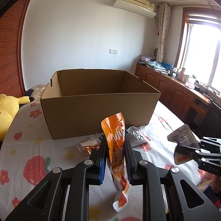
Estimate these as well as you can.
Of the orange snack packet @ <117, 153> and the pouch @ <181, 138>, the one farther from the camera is the pouch.
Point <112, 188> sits 15.0 cm from the camera.
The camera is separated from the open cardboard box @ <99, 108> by 19.9 cm.
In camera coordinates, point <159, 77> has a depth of 147.4 cm.
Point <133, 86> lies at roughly 39.2 cm from the camera.
